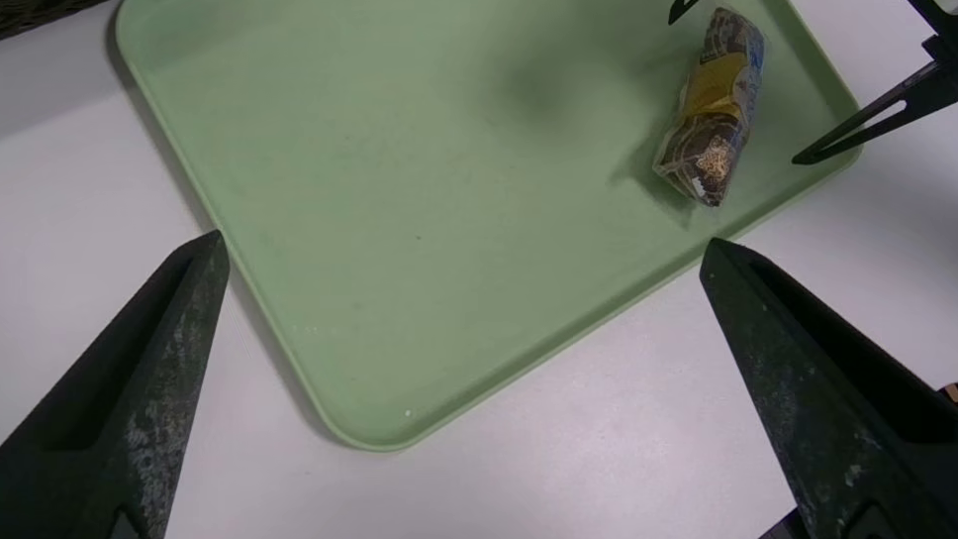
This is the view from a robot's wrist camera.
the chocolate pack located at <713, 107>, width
About 4.2cm.

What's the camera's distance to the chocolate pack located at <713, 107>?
Its depth is about 34.6cm.

